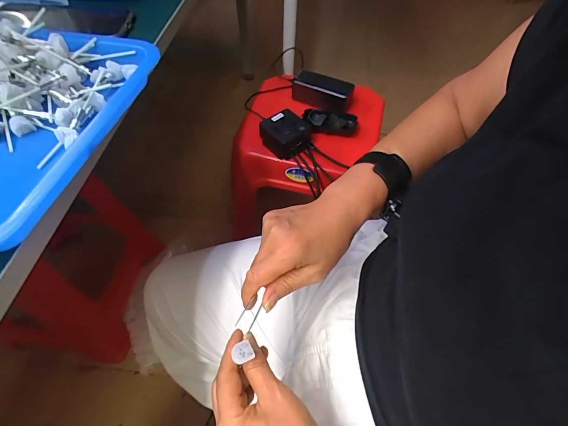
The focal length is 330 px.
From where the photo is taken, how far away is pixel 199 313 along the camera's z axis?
0.464 metres

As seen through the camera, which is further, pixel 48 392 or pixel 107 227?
pixel 107 227

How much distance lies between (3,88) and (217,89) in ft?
4.037

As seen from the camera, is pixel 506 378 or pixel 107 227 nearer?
pixel 506 378

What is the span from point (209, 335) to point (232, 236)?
0.693 meters

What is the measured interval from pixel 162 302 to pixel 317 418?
0.285m

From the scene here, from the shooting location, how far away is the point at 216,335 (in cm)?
45.1

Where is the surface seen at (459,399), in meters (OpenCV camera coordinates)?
(0.101, 0.108, 0.190)

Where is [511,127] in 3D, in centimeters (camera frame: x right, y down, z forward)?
(18.3, -6.8, 26.1)

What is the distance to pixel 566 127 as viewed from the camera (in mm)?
217

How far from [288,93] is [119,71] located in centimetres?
47.9

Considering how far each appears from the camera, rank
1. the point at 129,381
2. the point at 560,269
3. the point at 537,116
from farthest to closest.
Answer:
1. the point at 129,381
2. the point at 537,116
3. the point at 560,269

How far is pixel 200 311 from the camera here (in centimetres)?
46.4

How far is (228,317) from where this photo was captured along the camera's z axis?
1.480 ft

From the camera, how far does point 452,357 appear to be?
0.197m

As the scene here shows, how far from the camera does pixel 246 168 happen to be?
0.668 m

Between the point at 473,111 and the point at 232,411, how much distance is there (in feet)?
1.199

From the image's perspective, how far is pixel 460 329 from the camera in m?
0.203

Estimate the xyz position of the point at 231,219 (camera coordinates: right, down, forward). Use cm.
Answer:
(-18.3, 2.1, 114.7)

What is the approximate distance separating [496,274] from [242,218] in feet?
3.226

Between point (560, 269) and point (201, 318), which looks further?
point (201, 318)

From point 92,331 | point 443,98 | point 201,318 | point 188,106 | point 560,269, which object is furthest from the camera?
point 188,106

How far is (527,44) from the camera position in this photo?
0.902 feet
